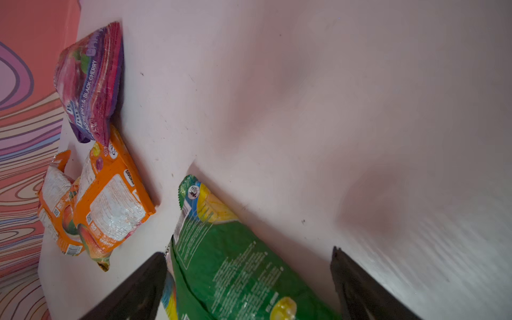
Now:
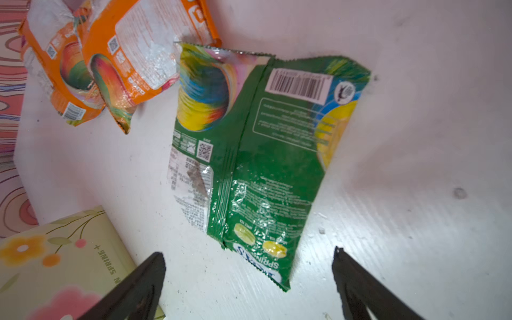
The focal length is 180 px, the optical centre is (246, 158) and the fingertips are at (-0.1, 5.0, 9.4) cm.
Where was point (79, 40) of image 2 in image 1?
[71, 209]
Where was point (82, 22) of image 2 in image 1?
[74, 195]
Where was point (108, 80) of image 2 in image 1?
[87, 241]
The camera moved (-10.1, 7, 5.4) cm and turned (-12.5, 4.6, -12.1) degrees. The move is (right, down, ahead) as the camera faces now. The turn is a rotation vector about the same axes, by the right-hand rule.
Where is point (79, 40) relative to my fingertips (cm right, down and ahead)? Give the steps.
Match in image 1: (71, 209)
Lens distortion: small, but non-square pixels can throw off triangulation
Depth by eye ≈ 18.0 cm
Right of the camera ≈ -16.7 cm
Down from the camera ≈ -11.2 cm
From the fingertips = (right, down, depth) − fingertips = (-16.7, -11.2, 18.0) − (-0.1, 5.0, 9.4) = (-16.6, -16.2, 8.6) cm
Would closing now pinch that exact spot? no
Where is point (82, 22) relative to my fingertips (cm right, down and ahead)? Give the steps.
Match in image 1: (74, 195)
Lens distortion: small, but non-square pixels can throw off triangulation
Depth by eye ≈ 17.8 cm
Right of the camera ≈ -16.2 cm
Down from the camera ≈ -12.8 cm
From the fingertips = (right, down, depth) − fingertips = (-16.2, -12.8, 17.8) − (-0.1, 5.0, 9.4) = (-16.1, -17.8, 8.4) cm
Would closing now pinch that exact spot? no
